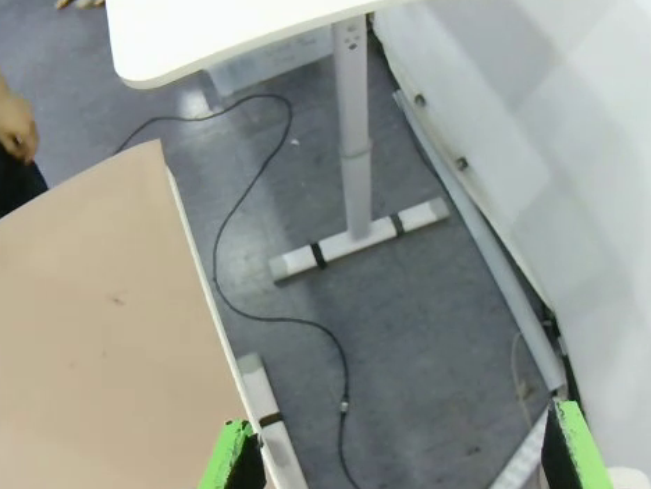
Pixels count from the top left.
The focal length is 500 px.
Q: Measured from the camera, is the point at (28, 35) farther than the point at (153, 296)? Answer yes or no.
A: yes
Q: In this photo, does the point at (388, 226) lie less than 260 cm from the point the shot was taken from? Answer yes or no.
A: yes
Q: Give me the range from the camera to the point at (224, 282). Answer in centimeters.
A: about 127 cm
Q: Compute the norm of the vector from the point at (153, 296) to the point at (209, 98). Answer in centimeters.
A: about 125 cm
